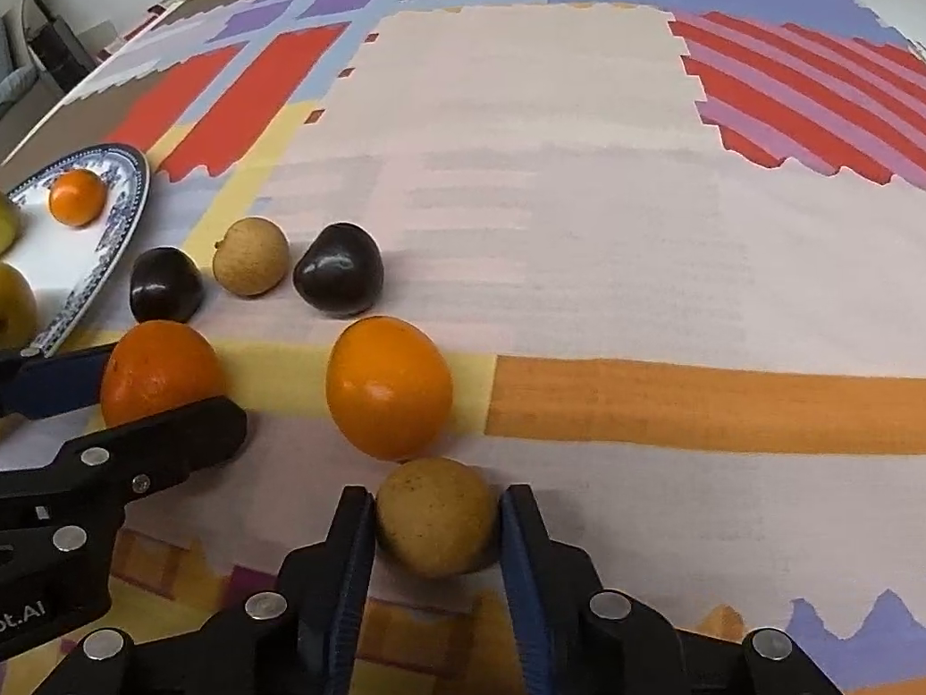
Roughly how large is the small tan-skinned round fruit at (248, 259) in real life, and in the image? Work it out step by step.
True size ≈ 2.7 cm
Opposite edges: (222, 286), (279, 229)
Size in the image = √((279 - 222)² + (286 - 229)²) = 81 px
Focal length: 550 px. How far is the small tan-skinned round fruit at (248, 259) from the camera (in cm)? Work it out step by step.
Distance = focal length · true size / size in the image = 550 · 2.7 / 81 = 18.3 cm
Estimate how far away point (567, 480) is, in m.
0.131
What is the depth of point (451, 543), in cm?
10.6
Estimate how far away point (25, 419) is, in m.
0.178
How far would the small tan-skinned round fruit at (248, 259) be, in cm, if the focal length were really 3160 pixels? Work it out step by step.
Distance = focal length · true size / size in the image = 3160 · 2.7 / 81 = 105.3 cm
